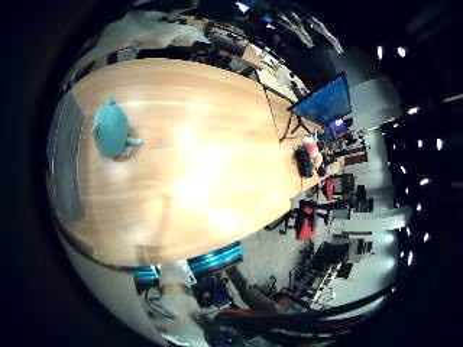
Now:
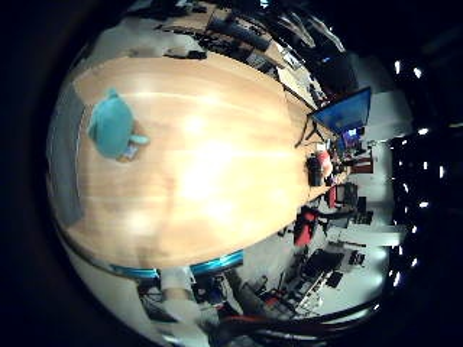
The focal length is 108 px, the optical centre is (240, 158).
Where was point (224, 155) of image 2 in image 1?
[213, 152]
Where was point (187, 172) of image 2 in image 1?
[180, 169]
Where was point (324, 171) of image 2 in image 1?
[314, 161]
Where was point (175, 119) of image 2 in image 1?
[166, 123]
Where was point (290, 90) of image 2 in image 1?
[270, 89]
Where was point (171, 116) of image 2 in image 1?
[162, 120]
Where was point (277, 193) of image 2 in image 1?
[268, 184]
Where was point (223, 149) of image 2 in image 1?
[211, 146]
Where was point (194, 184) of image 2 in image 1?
[187, 179]
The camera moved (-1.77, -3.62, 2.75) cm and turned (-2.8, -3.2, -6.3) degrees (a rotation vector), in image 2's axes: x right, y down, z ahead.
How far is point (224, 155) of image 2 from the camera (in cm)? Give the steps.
In image 1: (213, 152)
Lens distortion: small
With the camera's turn undone = (213, 152) rotated by (2.8, 3.2, 6.3) degrees = (220, 144)
Shift in y = 144 - 155 = -11 px
Pixels from centre = 144 - 158 = -14 px
Depth = (focal length * move down - pixels from centre * move ahead) / shift = (108 * (-3.62) - (-14) * 2.75) / (-11) = (-390.96 - (-38.5)) / (-11) = -352.46 / (-11) = 32.0 cm
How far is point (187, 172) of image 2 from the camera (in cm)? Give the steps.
In image 1: (180, 169)
Lens distortion: too large to triangulate
Depth by eye ~ 25.4 cm
